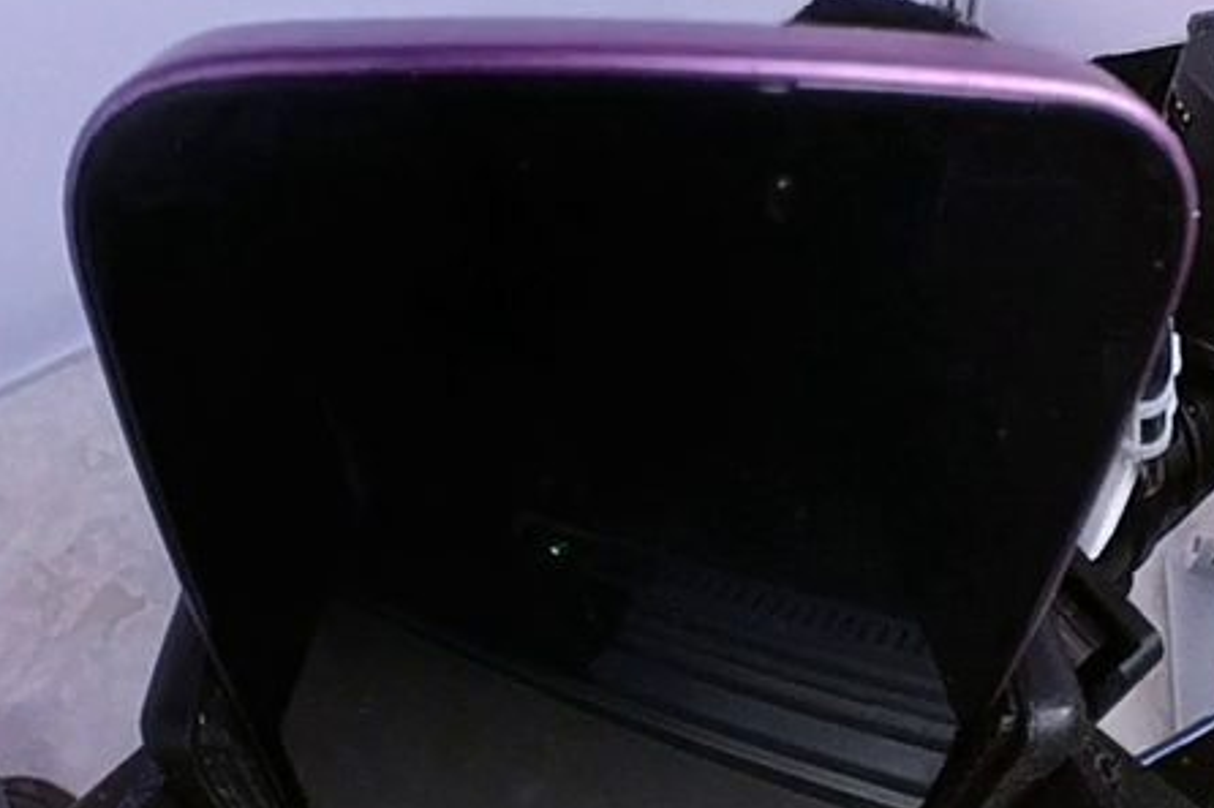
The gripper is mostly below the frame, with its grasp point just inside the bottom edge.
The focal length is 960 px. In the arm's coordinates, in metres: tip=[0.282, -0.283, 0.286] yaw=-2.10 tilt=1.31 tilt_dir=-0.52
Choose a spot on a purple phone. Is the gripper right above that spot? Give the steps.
Purple phone: pixel (627, 393)
Spot straight below the gripper: (613, 787)
Offset right in the image ≈ 0.003 m
Offset up in the image ≈ 0.010 m
Image right, in the arm's axes = (cos(yaw), sin(yaw)) = (cos(-2.10), sin(-2.10)) = (-0.505, -0.863)
Image up, in the arm's axes = (-sin(yaw), cos(yaw)) = (0.863, -0.505)
Move = offset right × image right + offset up × image up = 0.003 × (-0.505, -0.863) + 0.010 × (0.863, -0.505) = (0.007, -0.008) m
New position = tip + move = (0.282, -0.283) + (0.007, -0.008) = (0.289, -0.291) m
Distance to move = √(0.007² + (-0.008)²) = 0.011 m
Lined up (within 0.02 m)? 0.011 < 0.02, so yes
